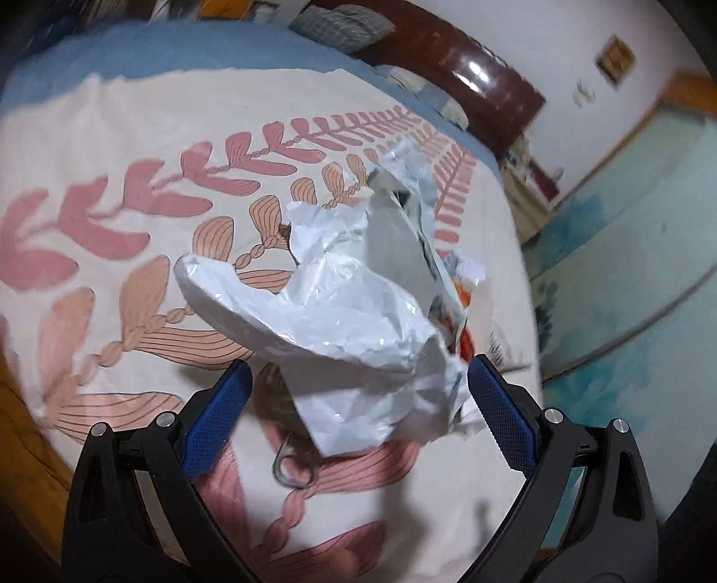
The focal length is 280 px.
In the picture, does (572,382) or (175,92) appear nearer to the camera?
(175,92)

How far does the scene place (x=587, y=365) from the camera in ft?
2.50

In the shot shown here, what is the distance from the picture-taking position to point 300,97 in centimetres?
46.9

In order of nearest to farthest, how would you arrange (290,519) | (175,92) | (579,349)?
(290,519)
(175,92)
(579,349)

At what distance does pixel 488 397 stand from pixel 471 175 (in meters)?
0.77

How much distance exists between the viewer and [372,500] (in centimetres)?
11.2

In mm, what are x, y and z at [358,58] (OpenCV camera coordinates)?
(1, -1402, 1263)

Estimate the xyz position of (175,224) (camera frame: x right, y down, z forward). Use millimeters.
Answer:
(-141, -49, 177)

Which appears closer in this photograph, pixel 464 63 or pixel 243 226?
pixel 243 226

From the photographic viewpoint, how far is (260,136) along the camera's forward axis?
314mm

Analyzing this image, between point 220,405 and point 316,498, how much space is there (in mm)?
69

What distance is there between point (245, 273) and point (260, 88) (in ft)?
1.50

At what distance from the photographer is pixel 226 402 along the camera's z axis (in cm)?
8.3

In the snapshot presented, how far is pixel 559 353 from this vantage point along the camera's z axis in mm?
923

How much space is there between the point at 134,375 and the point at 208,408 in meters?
0.07

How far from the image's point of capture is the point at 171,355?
115mm

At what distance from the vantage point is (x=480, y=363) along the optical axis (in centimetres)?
10.1
